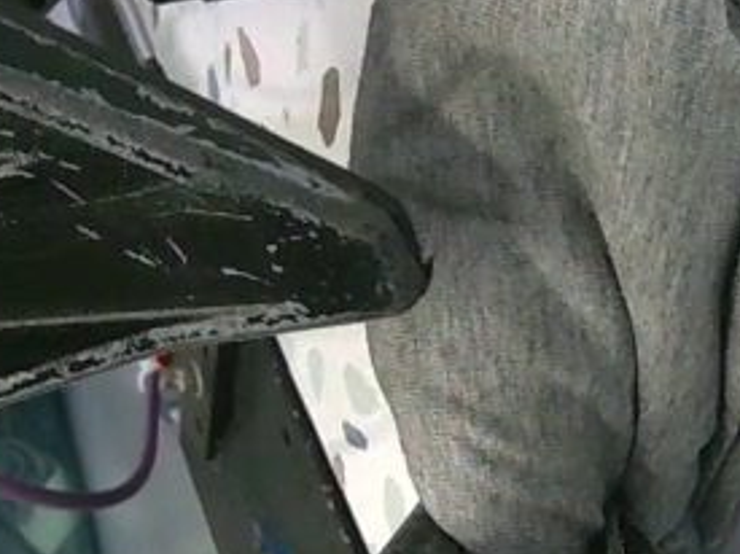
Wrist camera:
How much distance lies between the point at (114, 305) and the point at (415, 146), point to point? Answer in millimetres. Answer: I'd say 39 mm.
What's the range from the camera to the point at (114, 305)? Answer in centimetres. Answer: 11.2 cm.
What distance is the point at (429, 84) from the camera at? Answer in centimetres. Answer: The camera is 12.4 cm from the point at (429, 84).
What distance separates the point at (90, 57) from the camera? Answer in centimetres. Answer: 9.7 cm from the camera.
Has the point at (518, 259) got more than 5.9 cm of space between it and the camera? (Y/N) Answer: Y.
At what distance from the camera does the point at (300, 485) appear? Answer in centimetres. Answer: Close to 31.2 cm.
